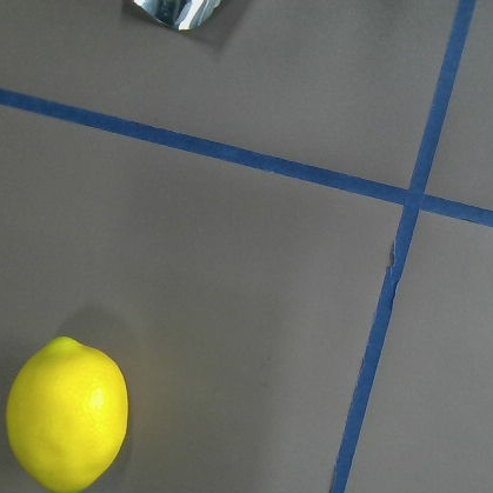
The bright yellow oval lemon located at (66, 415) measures 7cm across.
